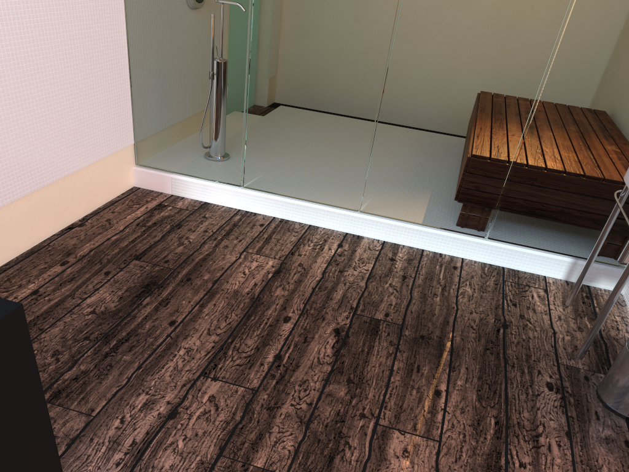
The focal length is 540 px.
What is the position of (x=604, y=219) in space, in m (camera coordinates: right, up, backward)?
(1.39, 0.18, -2.61)

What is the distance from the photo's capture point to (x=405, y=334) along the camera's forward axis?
2.26 meters

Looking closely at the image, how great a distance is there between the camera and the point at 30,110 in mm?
2306

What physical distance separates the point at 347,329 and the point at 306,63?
1.30 meters

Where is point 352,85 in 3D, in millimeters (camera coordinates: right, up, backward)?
(182, 829, -2624)

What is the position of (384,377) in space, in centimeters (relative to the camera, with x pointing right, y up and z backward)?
(26, -45, -203)

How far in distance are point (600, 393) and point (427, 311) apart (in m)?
0.74

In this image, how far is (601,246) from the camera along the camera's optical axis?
2.32 metres

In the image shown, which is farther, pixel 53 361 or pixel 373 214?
pixel 373 214

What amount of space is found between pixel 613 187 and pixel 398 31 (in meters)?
1.22

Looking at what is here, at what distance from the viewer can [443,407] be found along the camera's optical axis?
1.93 metres

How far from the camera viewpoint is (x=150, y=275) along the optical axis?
2443 mm

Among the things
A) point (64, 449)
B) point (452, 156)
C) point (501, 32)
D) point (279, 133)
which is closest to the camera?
point (64, 449)

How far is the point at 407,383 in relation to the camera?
6.60ft

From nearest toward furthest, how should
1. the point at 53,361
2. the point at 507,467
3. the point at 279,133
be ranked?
1. the point at 507,467
2. the point at 53,361
3. the point at 279,133

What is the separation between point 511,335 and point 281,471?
3.99 feet

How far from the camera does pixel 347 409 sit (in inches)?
73.7

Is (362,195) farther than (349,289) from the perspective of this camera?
Yes

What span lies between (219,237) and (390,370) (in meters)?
1.20

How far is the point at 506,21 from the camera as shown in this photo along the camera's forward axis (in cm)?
231

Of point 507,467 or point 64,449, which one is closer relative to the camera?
point 64,449

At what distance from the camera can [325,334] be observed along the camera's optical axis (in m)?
2.21

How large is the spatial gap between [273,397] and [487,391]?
0.80m
